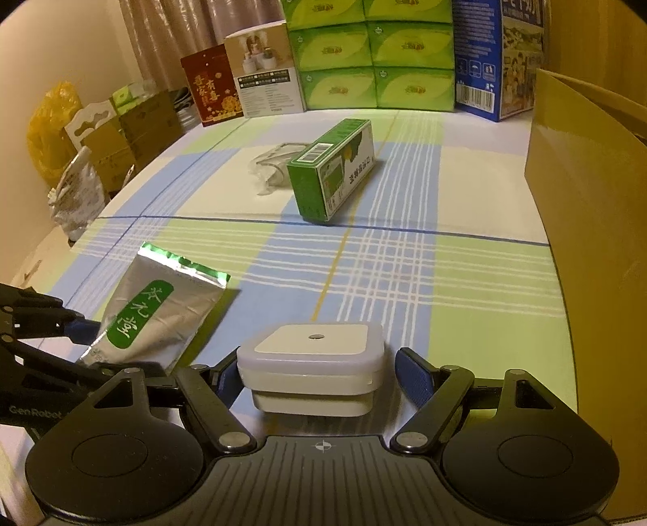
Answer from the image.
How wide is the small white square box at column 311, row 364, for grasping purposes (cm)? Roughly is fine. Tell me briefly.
Roughly 5 cm.
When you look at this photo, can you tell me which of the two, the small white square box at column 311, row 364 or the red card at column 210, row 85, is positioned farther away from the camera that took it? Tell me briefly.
The red card.
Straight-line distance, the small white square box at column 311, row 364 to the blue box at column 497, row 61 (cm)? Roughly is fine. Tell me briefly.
The distance is about 48 cm.
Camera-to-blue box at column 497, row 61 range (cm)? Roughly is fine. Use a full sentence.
The camera is 30 cm from the blue box at column 497, row 61.
